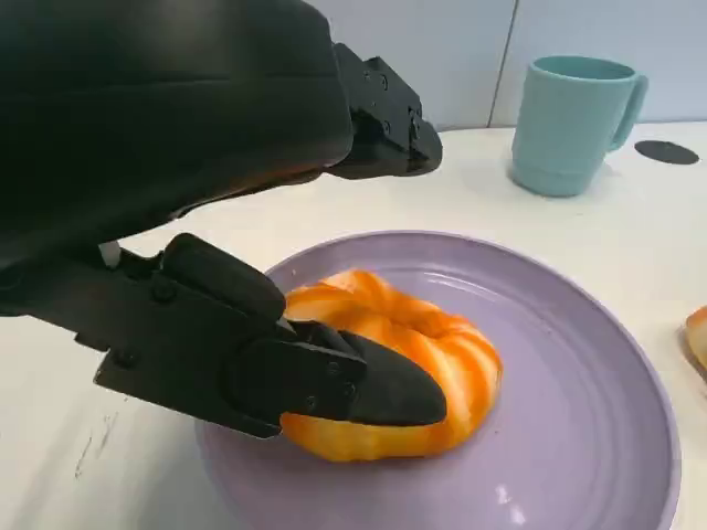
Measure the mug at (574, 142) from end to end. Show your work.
True size ~ 10.5 cm
Opposite edges: (565, 195), (591, 57)
Size in pixels = sqrt((591 - 565)**2 + (195 - 57)**2) = 140 px
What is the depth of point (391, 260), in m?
0.275
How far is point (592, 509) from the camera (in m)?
0.163
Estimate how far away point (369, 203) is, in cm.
35.8
